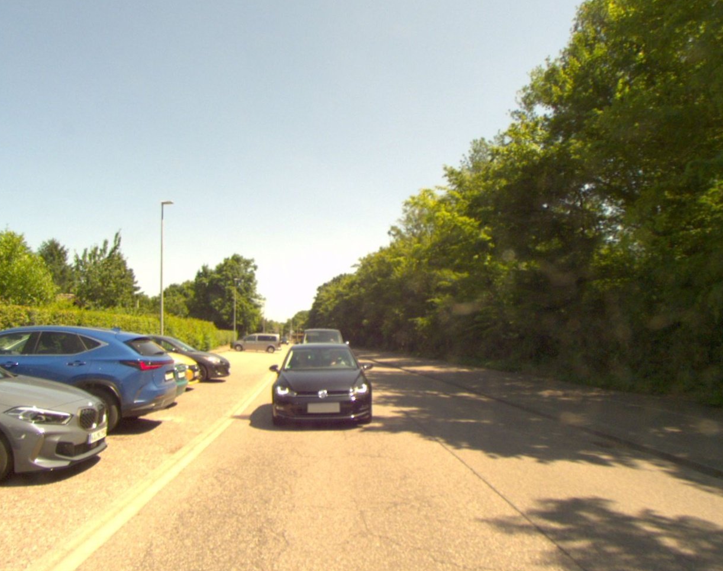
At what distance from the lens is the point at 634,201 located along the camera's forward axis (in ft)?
57.3

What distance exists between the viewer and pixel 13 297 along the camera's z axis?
1741cm

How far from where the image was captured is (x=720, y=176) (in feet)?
34.0

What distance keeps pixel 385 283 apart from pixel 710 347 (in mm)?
39022

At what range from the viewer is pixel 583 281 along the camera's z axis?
73.8 feet

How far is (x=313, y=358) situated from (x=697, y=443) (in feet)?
22.6

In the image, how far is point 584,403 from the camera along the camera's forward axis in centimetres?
1505

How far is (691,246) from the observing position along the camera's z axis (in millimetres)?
16945

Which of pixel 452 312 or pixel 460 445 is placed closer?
pixel 460 445

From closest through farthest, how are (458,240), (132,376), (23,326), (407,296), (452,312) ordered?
(132,376) < (23,326) < (458,240) < (452,312) < (407,296)

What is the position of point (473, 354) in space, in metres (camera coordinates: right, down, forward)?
(6.86, 4.40, 33.83)

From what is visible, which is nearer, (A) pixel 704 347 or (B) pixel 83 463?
(B) pixel 83 463

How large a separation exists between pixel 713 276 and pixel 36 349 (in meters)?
15.0

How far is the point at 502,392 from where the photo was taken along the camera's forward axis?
17726 millimetres

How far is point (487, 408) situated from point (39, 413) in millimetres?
11392

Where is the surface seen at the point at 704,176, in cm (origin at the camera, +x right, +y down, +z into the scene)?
(614, -190, 1040)

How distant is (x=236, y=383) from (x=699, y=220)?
14.5 metres

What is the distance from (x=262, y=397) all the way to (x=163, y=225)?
54.5 feet

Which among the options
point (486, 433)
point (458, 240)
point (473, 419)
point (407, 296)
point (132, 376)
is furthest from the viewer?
point (407, 296)

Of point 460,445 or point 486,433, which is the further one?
point 486,433

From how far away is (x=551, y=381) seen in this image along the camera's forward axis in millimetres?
21116

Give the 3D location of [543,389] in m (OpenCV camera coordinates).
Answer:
(6.18, 3.64, 18.73)

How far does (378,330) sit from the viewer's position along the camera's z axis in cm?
6903
